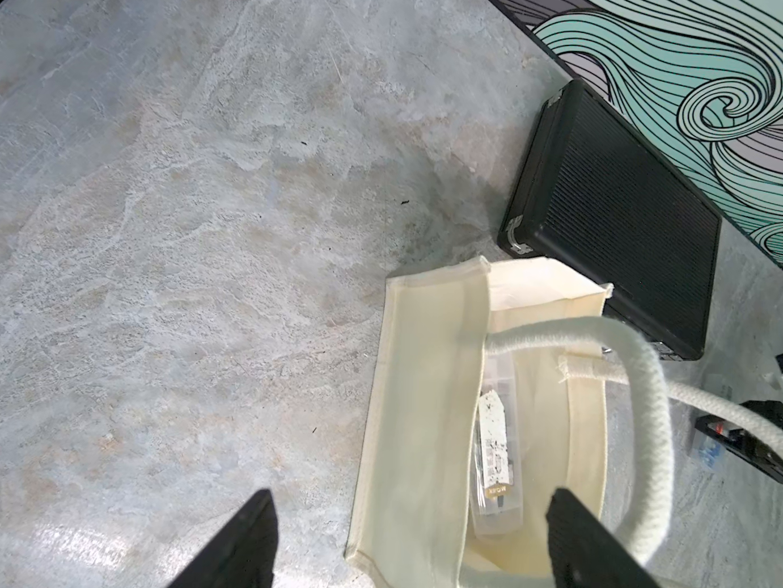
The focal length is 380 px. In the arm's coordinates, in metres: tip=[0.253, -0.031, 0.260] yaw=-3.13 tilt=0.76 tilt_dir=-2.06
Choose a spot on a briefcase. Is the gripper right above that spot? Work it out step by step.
Briefcase: pixel (616, 220)
Going straight down, the gripper lands at: (286, 400)
Error right in the image ≈ 0.357 m
Error up in the image ≈ 0.182 m
Image right, in the arm's axes = (cos(yaw), sin(yaw)) = (cos(-3.13), sin(-3.13)) = (-1.000, -0.012)
Image up, in the arm's axes = (-sin(yaw), cos(yaw)) = (0.012, -1.000)
Move = error right × image right + error up × image up = 0.357 × (-1.000, -0.012) + 0.182 × (0.012, -1.000) = (-0.355, -0.186) m
New position = tip + move = (0.253, -0.031) + (-0.355, -0.186) = (-0.102, -0.217) m
Length of the move = √((-0.355)² + (-0.186)²) = 0.401 m
Lined up (within 0.02 m)? 0.401 ≥ 0.02, so no
